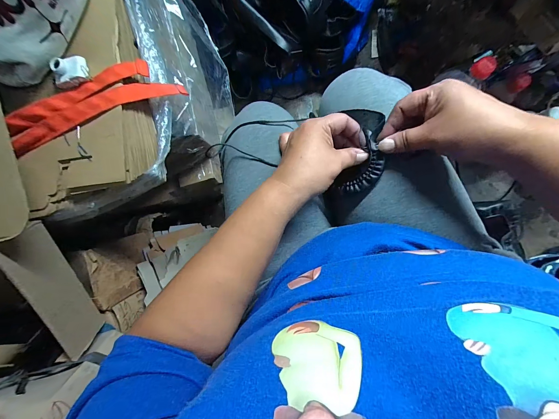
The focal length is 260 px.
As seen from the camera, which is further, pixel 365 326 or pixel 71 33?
pixel 71 33

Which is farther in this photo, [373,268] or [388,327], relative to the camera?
[373,268]

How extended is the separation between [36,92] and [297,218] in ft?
1.269

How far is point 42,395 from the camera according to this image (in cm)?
32.4

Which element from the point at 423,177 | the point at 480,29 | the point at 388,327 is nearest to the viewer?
the point at 388,327

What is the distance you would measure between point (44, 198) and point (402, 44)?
2.587 ft

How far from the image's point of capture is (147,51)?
0.367 m

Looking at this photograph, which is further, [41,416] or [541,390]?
[41,416]

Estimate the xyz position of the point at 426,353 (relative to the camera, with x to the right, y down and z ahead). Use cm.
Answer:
(7.3, 7.1, 12.7)

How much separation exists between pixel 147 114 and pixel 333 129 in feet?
0.880

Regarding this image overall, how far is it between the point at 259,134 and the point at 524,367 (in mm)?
303

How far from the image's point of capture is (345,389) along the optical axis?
4.99 inches

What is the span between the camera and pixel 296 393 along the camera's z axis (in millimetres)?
127

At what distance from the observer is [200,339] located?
22.8cm

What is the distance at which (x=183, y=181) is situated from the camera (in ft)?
1.882

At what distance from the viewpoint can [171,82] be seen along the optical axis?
383 millimetres

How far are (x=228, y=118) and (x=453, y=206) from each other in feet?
1.455

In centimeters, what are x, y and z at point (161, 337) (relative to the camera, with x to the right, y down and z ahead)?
(-10.4, 11.2, 22.5)

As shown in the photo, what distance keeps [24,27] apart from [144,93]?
134mm

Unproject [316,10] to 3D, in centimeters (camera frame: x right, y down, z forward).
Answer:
(7.9, -41.9, 53.8)

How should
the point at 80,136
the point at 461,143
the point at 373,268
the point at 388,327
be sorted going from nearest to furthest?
the point at 388,327
the point at 373,268
the point at 461,143
the point at 80,136

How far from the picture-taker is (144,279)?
1.699 feet

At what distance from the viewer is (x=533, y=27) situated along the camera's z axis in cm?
39.2
